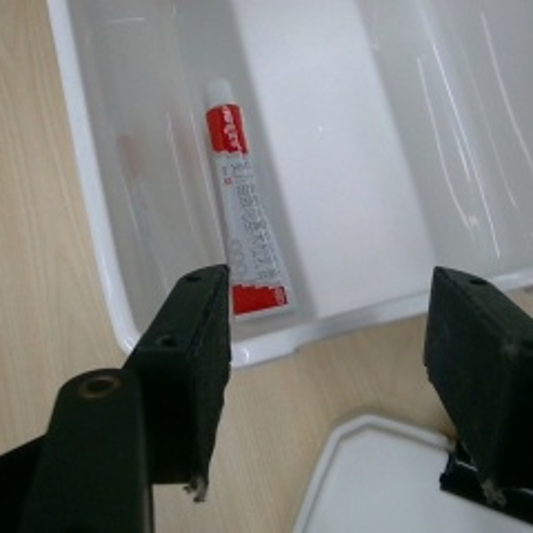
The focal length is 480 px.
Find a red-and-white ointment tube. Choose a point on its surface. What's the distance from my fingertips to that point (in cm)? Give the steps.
Where the fingertips would meet: pixel (319, 294), depth: about 11.2 cm
Red-and-white ointment tube: pixel (260, 289), depth: about 26.1 cm
Forward = object depth - fingertip depth = 26.1 - 11.2 = 14.9 cm
Right of the fingertips: about -2.0 cm
Down from the fingertips: about 0.6 cm
Distance = sqrt(forward^2 + right^2 + down^2) = sqrt(14.9^2 + (-2.0)^2 + 0.6^2) = 15.0 cm
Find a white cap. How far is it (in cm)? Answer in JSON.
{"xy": [218, 87], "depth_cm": 27.4}
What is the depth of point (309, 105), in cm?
28.6
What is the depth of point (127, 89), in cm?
29.7
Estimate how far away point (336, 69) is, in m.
0.29
